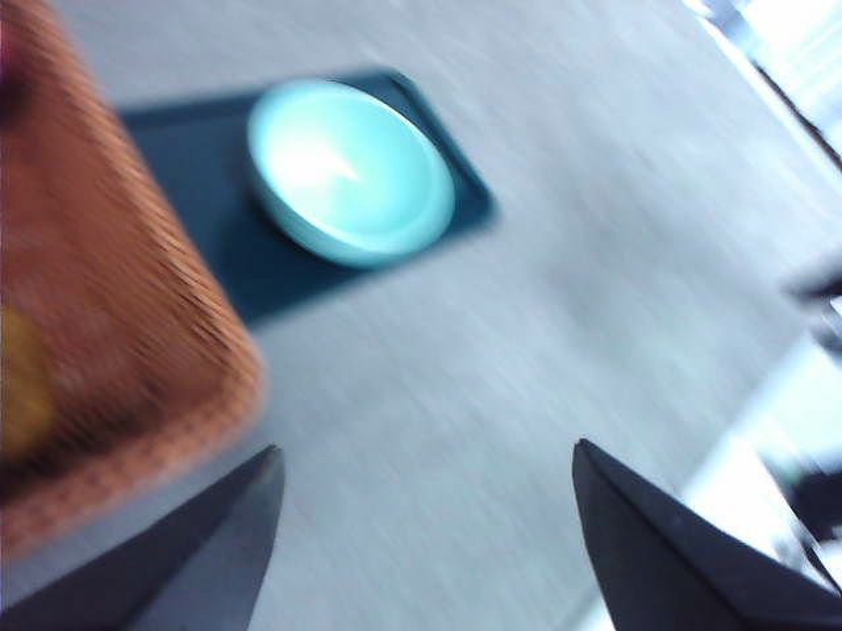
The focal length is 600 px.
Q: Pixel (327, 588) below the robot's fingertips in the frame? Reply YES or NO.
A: YES
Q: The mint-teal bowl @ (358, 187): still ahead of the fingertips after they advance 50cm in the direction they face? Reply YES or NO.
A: NO
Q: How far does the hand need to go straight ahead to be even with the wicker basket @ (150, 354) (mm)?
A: 165
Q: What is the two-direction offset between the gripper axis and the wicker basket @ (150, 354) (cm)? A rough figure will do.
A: left by 14 and down by 5
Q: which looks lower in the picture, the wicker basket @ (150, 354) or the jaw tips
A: the jaw tips
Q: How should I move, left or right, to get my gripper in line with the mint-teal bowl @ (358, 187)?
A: left
